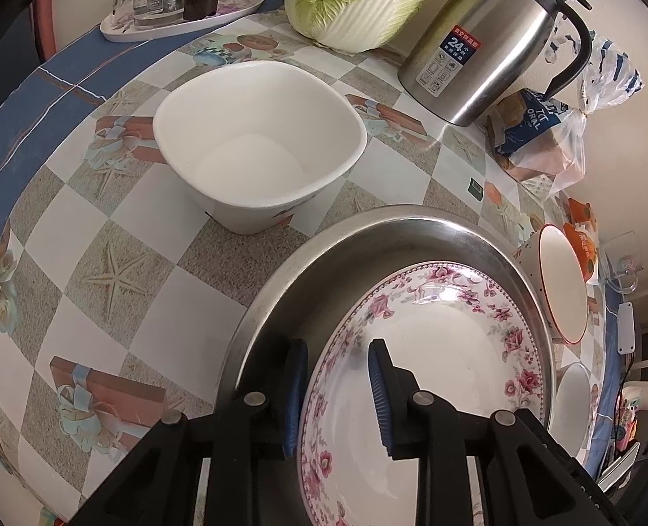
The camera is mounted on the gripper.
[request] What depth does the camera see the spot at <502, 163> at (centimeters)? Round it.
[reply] 29 centimeters
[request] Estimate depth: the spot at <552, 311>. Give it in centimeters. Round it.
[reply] 15 centimeters
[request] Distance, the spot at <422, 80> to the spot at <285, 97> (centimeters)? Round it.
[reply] 21 centimeters
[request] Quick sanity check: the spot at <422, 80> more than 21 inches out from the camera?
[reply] no
